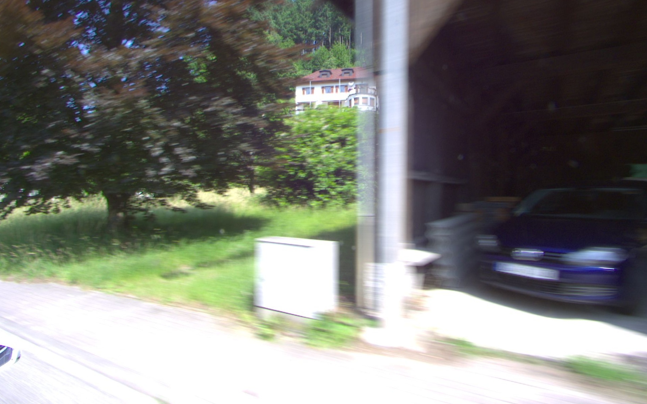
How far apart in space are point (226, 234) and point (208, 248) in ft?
5.51

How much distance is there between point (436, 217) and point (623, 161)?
12797 millimetres

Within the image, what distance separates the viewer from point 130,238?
8766 mm

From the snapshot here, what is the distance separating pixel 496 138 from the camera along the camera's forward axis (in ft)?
36.8

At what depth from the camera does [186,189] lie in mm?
14121

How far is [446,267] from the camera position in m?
4.86

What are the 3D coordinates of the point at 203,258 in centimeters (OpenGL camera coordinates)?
(-265, -122, -774)

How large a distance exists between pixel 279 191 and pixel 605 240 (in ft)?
47.9

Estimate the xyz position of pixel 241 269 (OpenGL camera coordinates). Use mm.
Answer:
(-1299, -1026, -5529)

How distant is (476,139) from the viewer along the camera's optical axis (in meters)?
8.96

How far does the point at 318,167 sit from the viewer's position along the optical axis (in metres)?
15.6

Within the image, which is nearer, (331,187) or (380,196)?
(380,196)

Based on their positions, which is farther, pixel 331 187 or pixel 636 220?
pixel 331 187

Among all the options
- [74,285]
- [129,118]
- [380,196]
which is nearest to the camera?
[380,196]

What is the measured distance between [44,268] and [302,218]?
795 cm

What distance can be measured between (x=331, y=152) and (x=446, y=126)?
992 centimetres

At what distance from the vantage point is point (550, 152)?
49.4 feet

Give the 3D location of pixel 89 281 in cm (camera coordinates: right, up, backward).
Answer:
(-425, -139, -639)

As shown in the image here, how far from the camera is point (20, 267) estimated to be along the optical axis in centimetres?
738

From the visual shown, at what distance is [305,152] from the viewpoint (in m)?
15.7

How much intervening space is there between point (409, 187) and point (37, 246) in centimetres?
850

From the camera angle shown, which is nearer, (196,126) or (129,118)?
(129,118)

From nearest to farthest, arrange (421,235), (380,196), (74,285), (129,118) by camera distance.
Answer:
(380,196) < (421,235) < (74,285) < (129,118)
